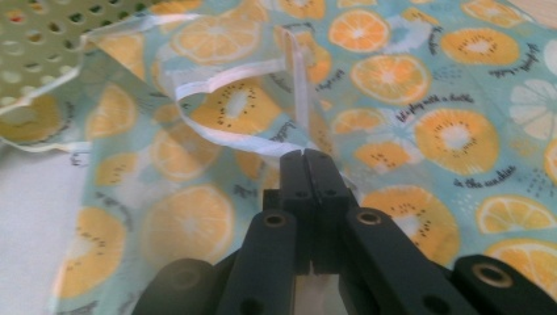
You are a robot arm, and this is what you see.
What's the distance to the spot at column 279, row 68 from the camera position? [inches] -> About 7.6 in
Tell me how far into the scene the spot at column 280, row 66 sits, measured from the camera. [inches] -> About 7.6 in
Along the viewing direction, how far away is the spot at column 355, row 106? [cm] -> About 18.1 cm
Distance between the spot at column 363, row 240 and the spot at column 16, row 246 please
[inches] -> About 7.8 in
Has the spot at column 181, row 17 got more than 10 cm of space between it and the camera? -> Yes
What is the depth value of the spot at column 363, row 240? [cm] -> About 6.4 cm
